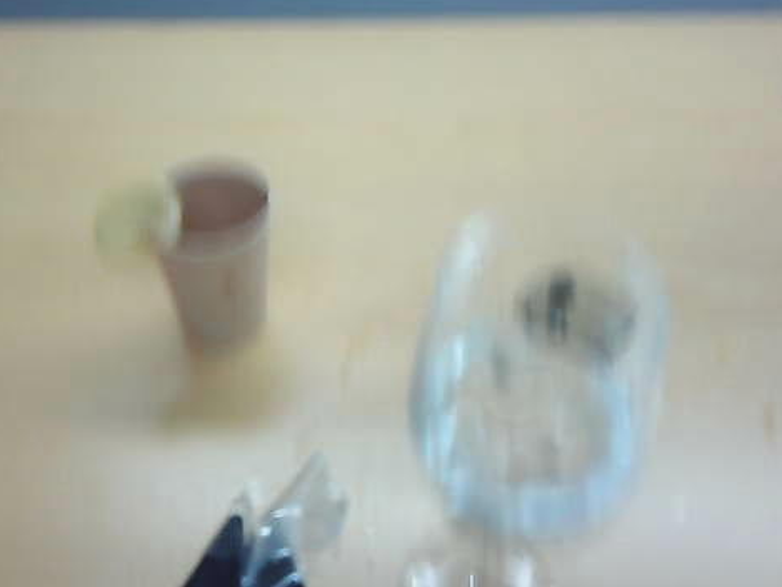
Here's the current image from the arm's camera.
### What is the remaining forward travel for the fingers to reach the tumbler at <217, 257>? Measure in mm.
That'd be 288 mm.

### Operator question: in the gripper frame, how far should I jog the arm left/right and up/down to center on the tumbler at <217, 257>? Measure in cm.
Shift 5.1 cm to the left and 12.4 cm down.

